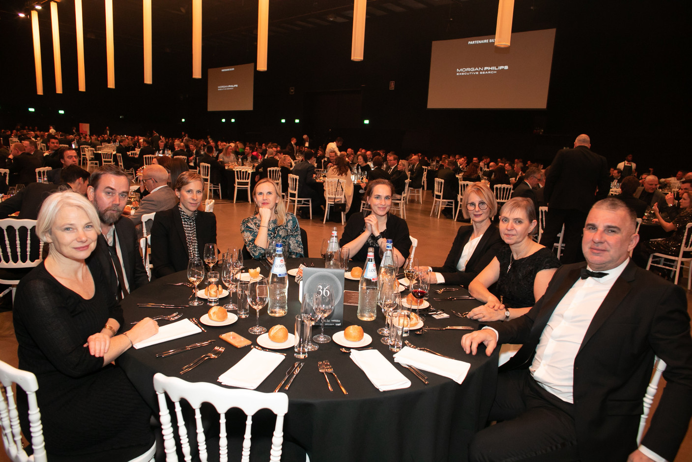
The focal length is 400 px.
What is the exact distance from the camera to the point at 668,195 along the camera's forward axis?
21.9ft

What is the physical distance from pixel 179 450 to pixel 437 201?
9947 mm

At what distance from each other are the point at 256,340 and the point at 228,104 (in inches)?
810

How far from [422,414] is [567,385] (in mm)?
764

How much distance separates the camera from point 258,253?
3.02m

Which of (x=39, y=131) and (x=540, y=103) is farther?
(x=39, y=131)

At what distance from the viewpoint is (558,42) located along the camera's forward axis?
11.2 meters

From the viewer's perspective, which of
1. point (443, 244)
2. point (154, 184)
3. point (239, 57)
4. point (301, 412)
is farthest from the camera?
point (239, 57)

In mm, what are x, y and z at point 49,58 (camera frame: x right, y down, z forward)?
(-15350, -8902, 20734)

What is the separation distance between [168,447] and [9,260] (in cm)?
304

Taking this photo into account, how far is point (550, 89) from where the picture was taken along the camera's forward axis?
1152cm

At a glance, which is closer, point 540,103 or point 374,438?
point 374,438

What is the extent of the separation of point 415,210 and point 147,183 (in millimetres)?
6942

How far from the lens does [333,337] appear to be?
1.74 m

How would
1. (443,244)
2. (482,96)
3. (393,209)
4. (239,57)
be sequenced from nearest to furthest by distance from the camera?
(443,244) < (393,209) < (482,96) < (239,57)

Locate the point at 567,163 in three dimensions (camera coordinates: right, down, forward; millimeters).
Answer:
(3072, -932, 5547)

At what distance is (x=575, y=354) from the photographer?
176 cm

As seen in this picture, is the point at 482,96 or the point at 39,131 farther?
the point at 39,131

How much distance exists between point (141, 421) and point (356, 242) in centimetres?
185

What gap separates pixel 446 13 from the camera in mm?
13016

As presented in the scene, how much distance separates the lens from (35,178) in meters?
7.14

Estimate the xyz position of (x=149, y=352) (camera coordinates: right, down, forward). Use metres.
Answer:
(-0.78, 0.48, 1.58)

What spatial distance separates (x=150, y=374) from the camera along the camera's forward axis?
1472mm
